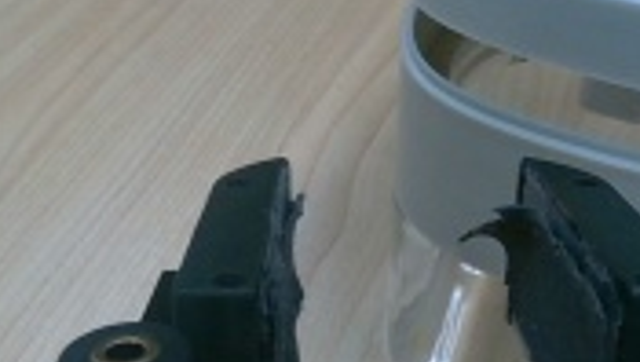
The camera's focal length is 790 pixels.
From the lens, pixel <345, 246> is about 0.232 m away.
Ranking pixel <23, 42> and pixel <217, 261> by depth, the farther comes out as pixel <23, 42>.
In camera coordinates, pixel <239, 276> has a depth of 0.081 m.
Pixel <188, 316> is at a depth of 0.079 m.
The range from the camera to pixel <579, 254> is 0.087 m.
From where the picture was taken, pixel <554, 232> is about 0.095 m away.
